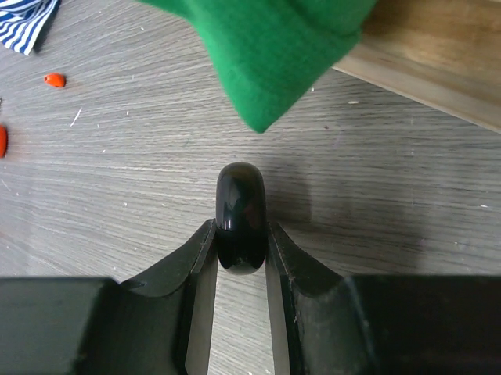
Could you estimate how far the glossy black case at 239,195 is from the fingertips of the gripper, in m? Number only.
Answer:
0.033
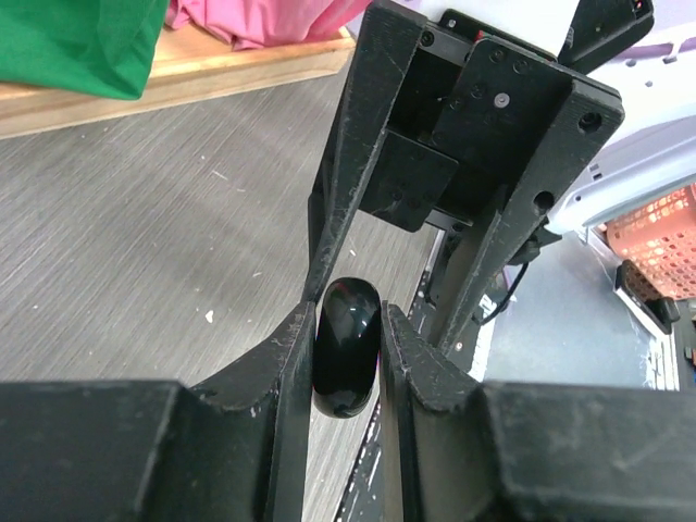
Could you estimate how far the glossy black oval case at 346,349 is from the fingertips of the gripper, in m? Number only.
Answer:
0.023
